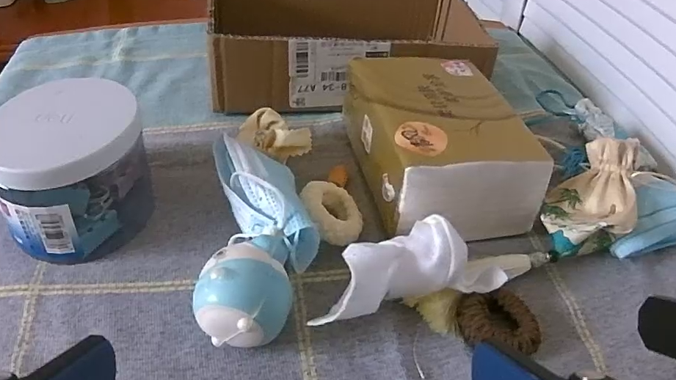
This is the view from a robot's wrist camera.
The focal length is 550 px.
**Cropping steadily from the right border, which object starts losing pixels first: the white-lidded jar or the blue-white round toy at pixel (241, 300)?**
the blue-white round toy

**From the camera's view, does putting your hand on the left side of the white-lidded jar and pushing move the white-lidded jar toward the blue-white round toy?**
yes

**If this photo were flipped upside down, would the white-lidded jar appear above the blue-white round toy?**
no

